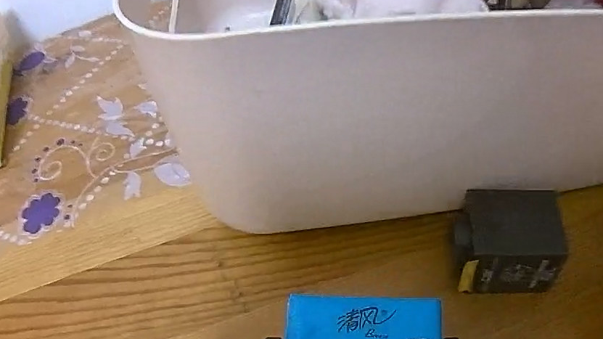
To put the beige storage bin @ <438, 109> dead centre, is aiming the camera a bit more to the left the correct fix? no
If both sat the same distance from one lamp, which of the small dark box @ <514, 244> or the beige storage bin @ <438, 109> would cast the smaller shadow? the small dark box
